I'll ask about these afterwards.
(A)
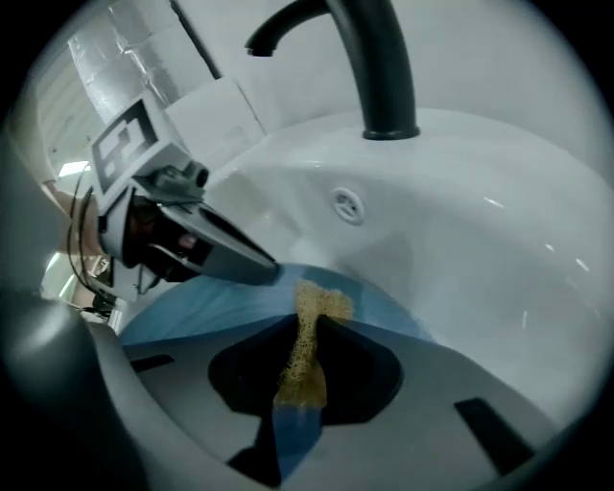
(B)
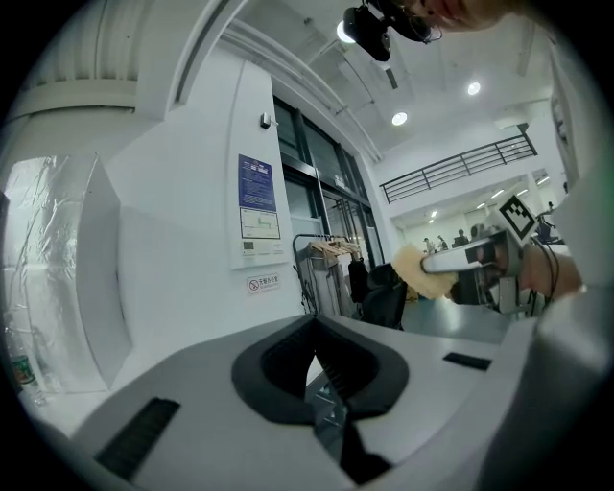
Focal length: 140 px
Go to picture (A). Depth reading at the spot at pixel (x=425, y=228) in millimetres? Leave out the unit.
63
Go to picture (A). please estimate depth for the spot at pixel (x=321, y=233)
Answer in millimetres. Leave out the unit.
158
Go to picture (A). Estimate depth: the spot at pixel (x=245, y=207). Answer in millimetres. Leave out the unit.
269
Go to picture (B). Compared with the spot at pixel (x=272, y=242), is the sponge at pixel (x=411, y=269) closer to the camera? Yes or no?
Yes
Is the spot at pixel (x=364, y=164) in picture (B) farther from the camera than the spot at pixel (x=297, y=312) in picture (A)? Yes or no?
Yes
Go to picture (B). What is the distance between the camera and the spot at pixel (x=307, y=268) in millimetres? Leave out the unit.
1211
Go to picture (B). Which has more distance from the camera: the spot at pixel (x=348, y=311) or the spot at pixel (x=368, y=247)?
spot at pixel (x=368, y=247)
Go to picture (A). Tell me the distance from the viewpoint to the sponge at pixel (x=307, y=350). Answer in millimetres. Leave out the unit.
98
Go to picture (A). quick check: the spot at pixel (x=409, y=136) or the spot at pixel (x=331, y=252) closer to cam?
spot at pixel (x=409, y=136)
